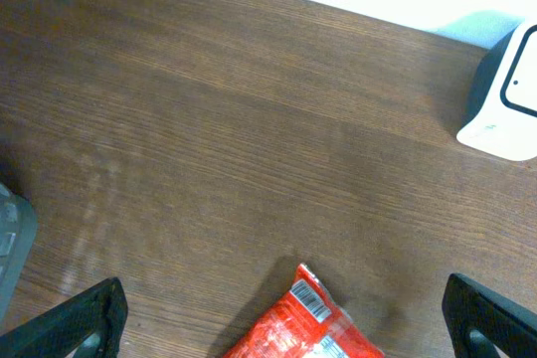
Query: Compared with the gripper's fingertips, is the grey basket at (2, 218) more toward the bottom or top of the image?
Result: Top
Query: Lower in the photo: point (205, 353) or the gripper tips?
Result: Point (205, 353)
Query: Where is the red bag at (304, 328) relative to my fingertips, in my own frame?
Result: 1.6 centimetres right, then 18.2 centimetres down, then 13.6 centimetres forward
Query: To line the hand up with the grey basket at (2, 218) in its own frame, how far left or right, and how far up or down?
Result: 25.4 centimetres left, then 8.4 centimetres down
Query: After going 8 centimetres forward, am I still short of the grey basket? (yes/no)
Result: Yes
